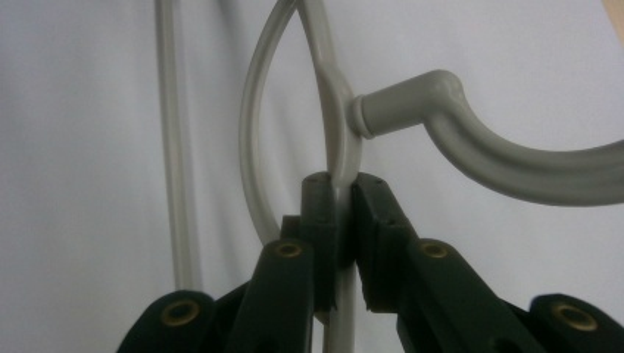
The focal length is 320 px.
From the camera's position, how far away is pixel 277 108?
0.182 metres

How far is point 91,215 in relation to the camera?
0.148 meters

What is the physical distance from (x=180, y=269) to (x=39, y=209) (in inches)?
2.67

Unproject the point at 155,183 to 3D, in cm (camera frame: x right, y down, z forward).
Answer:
(-7.7, 0.3, 15.8)

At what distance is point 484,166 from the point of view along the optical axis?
0.064 metres

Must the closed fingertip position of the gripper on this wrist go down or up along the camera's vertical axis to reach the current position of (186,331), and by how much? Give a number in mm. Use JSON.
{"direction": "down", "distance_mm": 17}

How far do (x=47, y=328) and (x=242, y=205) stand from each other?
0.097 m

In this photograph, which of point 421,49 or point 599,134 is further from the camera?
point 599,134

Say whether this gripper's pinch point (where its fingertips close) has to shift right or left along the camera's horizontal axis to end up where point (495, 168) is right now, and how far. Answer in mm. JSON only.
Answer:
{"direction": "right", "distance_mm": 27}

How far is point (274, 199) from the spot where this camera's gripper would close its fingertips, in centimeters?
6.7

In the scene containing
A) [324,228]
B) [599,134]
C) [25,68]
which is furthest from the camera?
[599,134]

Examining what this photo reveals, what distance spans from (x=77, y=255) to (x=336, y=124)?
0.136 m

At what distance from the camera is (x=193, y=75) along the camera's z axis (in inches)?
6.78

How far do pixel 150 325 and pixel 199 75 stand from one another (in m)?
0.150

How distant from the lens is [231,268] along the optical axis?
6.33 inches

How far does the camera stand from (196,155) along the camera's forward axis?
166 mm

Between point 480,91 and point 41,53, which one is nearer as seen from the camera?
point 41,53

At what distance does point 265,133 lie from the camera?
6.99 inches

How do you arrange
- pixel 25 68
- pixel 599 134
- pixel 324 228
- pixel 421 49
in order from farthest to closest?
pixel 599 134 > pixel 421 49 > pixel 25 68 > pixel 324 228

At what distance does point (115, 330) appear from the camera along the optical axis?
0.469ft

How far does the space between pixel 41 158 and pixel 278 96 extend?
0.118 m

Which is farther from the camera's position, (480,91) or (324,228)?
(480,91)

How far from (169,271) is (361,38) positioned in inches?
6.88

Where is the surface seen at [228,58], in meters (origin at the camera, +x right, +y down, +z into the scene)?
(-0.046, -0.067, 0.179)

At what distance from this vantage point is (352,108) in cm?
8.3

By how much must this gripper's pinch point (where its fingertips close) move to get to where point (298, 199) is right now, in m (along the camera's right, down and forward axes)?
(-0.016, 0.006, 0.063)

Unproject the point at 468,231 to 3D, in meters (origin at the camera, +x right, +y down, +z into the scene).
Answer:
(0.099, 0.035, 0.201)
